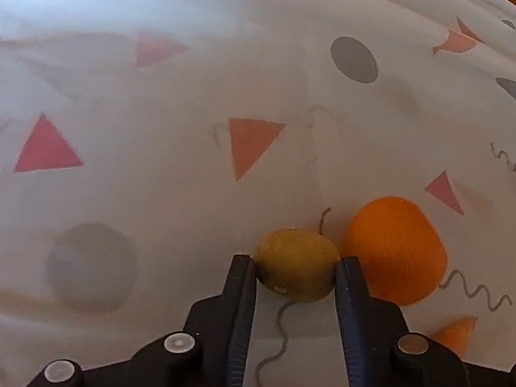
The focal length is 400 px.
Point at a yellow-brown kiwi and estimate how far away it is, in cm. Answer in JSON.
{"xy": [297, 272], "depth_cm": 12.3}
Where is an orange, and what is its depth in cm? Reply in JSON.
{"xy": [394, 250], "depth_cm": 12.9}
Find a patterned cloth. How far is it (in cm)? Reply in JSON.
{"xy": [103, 101], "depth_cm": 14.2}
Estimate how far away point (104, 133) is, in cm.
13.6
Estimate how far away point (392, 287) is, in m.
0.129
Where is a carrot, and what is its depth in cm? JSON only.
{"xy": [456, 334], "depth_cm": 14.4}
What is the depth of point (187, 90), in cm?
16.1
